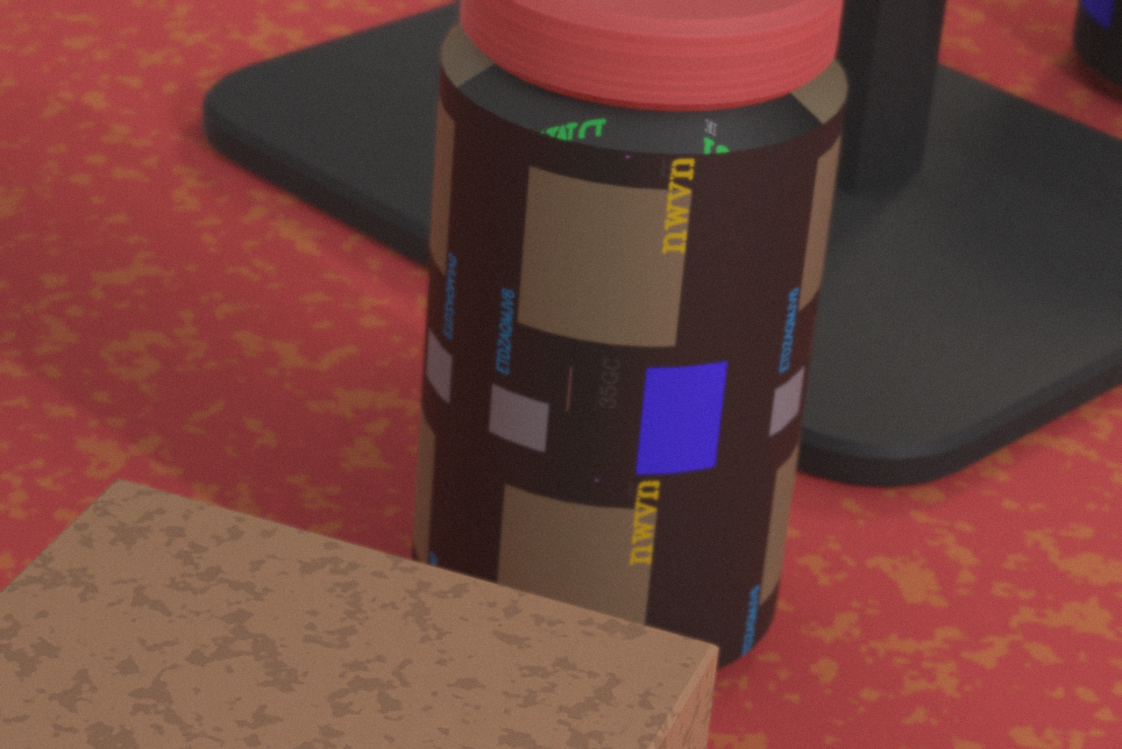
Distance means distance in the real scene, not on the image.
Straight-line distance, pixel [397, 726] to pixel [253, 134]: 13.0 inches.
The distance from the camera to pixel [567, 449] comes out to 18.1 inches.
Looking through the camera, pixel [253, 134] is about 25.6 inches away.
The camera is separated from pixel [407, 422] by 22.2 inches.
The distance between the lens and pixel [50, 658] is 13.6 inches.
From the camera, pixel [450, 460] is more distant than pixel [682, 740] by 4.8 inches.
